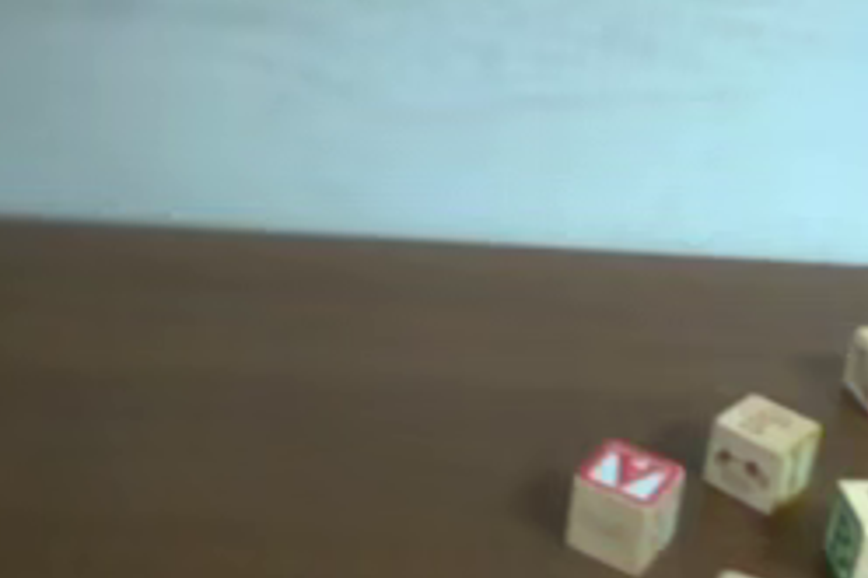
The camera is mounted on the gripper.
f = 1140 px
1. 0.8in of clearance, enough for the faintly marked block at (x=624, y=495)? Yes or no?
No
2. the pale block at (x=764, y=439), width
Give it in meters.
0.040m
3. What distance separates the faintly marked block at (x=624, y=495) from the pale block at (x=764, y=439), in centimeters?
7.0cm
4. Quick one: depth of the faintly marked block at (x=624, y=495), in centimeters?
38.5cm
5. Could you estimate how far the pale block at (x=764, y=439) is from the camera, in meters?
0.424m
